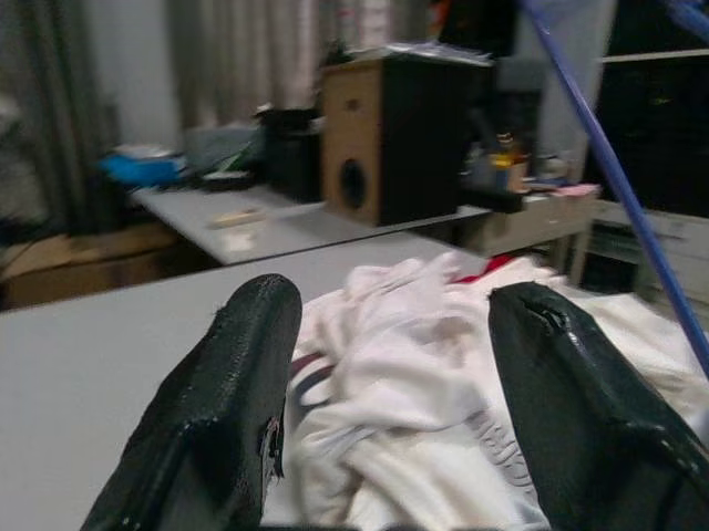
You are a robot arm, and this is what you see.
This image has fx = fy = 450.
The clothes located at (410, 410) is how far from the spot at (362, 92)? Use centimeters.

Around 76.7 centimetres

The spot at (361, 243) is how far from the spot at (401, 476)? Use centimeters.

Around 62.9 centimetres

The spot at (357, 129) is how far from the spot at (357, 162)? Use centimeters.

Around 6.6 centimetres

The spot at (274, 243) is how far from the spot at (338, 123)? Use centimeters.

Around 33.1 centimetres

